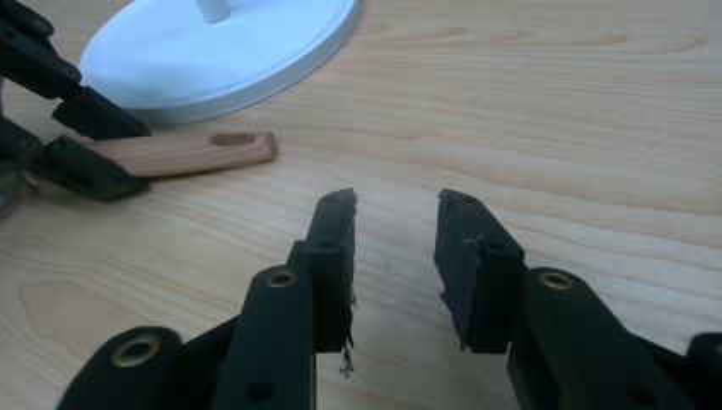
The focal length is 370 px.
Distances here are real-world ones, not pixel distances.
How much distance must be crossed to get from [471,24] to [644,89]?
102 mm

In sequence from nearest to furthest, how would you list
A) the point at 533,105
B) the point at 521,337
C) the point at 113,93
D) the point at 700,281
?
the point at 521,337 → the point at 700,281 → the point at 533,105 → the point at 113,93

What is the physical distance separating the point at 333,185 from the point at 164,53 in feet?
0.58

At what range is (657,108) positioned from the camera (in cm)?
16.6

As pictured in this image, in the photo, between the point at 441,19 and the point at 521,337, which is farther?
the point at 441,19

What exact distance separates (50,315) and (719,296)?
250 millimetres

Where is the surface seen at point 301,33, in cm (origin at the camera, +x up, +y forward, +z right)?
(11.0, 23.7, -3.8)

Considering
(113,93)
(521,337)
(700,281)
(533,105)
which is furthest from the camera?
(113,93)

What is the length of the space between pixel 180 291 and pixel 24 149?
84mm

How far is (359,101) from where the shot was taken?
0.668 ft

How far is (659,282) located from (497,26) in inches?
6.58

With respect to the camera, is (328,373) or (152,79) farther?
(152,79)

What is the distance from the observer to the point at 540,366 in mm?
63

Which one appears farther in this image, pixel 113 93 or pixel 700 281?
pixel 113 93

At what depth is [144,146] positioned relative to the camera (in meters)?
0.18

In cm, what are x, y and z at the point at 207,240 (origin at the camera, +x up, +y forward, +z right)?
(-1.6, 16.5, -6.9)

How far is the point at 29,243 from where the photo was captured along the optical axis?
7.21 inches

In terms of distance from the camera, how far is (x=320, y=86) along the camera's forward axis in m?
0.22

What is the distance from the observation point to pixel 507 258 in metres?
0.07

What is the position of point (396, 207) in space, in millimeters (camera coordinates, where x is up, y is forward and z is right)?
(-1, 158, 15)

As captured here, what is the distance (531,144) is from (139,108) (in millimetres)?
217

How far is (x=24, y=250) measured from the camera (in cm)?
18.1

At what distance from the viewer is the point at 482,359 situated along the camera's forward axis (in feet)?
0.39
